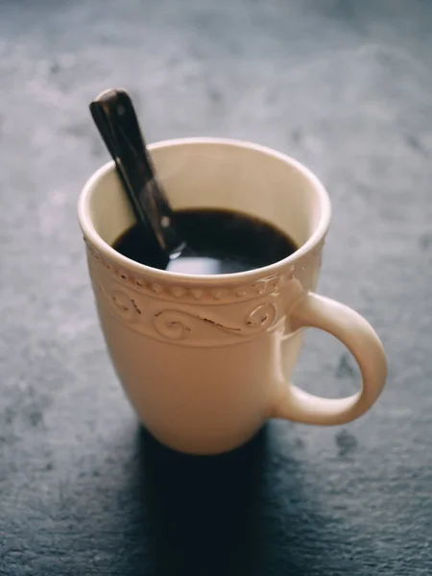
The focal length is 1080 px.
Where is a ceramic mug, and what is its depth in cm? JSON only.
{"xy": [225, 317], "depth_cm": 35.8}
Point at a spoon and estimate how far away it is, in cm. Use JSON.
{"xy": [136, 175], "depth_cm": 40.2}
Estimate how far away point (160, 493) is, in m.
0.400
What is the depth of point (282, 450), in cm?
42.0
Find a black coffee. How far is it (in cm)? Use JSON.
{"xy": [215, 243], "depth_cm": 42.5}
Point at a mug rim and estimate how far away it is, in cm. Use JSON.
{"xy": [191, 276], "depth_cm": 34.7}
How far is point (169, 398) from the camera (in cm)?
38.8
